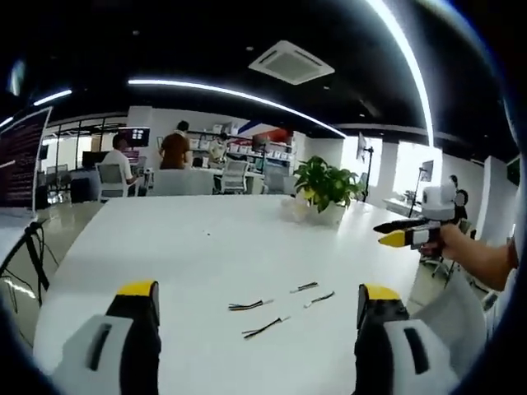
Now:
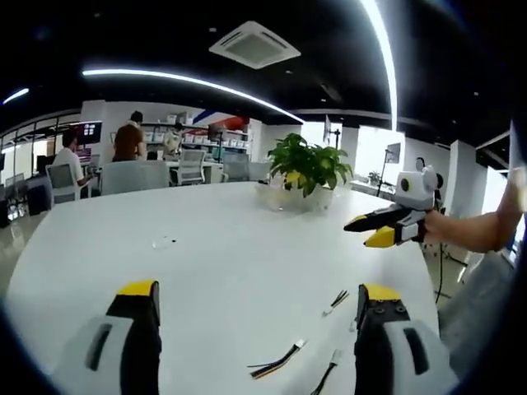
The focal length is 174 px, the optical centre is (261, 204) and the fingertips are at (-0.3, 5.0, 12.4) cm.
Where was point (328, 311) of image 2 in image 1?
[307, 305]
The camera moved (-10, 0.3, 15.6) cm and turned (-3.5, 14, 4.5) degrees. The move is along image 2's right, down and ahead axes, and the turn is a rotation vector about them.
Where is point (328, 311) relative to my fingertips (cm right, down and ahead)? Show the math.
In image 1: (307, 305)
Lens distortion: too large to triangulate
Estimated depth ≈ 22.0 cm
Right of the camera ≈ 10.4 cm
Down from the camera ≈ 16.6 cm
Offset = (right, down, depth) - fingertips = (10.4, 16.6, 22.0) - (-0.3, 5.0, 12.4) = (10.7, 11.6, 9.6) cm
Would the fingertips close on that exact spot? no
